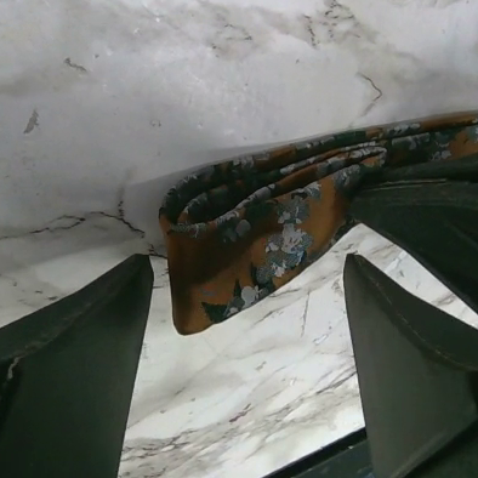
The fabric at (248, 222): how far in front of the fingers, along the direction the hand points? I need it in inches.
0.4 inches
